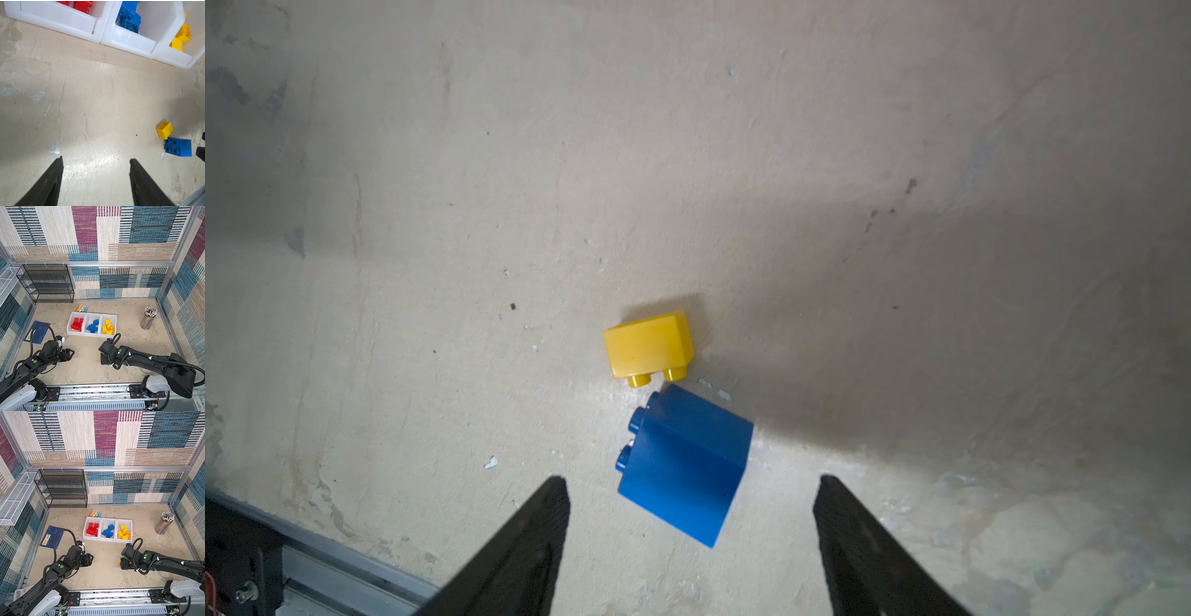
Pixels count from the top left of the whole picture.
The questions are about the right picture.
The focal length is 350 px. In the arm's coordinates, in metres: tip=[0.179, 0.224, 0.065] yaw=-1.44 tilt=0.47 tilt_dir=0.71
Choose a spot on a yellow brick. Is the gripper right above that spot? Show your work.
Yellow brick: at (650, 348)
Going straight down, the gripper lands at: (708, 454)
Gap right in the picture ≈ -0.025 m
Gap up in the picture ≈ 0.031 m
Picture right, in the arm's axes = (cos(yaw), sin(yaw)) = (cos(-1.44), sin(-1.44)) = (0.130, -0.991)
Picture up, in the arm's axes = (-sin(yaw), cos(yaw)) = (0.991, 0.130)
Move = gap right × picture right + gap up × picture up = -0.025 × (0.130, -0.991) + 0.031 × (0.991, 0.130) = (0.027, 0.029) m
Goal = tip + move = (0.179, 0.224) + (0.027, 0.029) = (0.206, 0.253) m
Distance to move = √(0.027² + 0.029²) = 0.040 m
Lined up (within 0.02 m)? 0.040 ≥ 0.02, so no
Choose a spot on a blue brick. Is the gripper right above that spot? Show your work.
Blue brick: at (685, 463)
Going straight down, the gripper lands at: (708, 454)
Gap right in the picture ≈ -0.008 m
Gap up in the picture ≈ -0.004 m
Picture right, in the arm's axes = (cos(yaw), sin(yaw)) = (cos(-1.44), sin(-1.44)) = (0.130, -0.991)
Picture up, in the arm's axes = (-sin(yaw), cos(yaw)) = (0.991, 0.130)
Move = gap right × picture right + gap up × picture up = -0.008 × (0.130, -0.991) + (-0.004) × (0.991, 0.130) = (-0.005, 0.007) m
Goal = tip + move = (0.179, 0.224) + (-0.005, 0.007) = (0.174, 0.231) m
Distance to move = √((-0.005)² + 0.007²) = 0.009 m
Lined up (within 0.02 m)? 0.009 < 0.02, so yes
